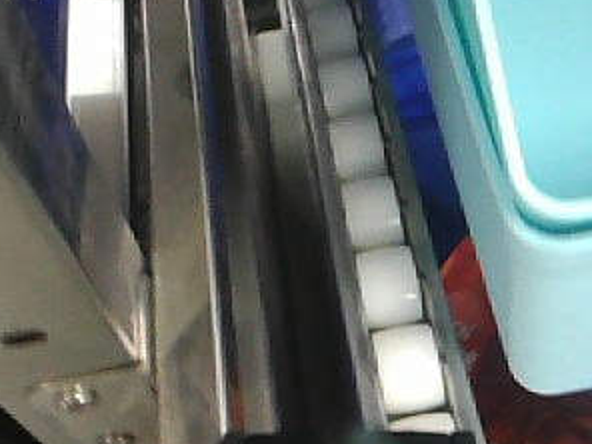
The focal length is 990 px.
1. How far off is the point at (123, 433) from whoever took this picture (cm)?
33.3 cm
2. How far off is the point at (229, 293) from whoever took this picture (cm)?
33.6 cm
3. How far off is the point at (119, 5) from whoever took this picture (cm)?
40.7 cm
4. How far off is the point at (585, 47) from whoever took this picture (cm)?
34.9 cm
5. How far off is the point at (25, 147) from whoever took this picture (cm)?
20.8 cm
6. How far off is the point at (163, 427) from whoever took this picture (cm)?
30.6 cm
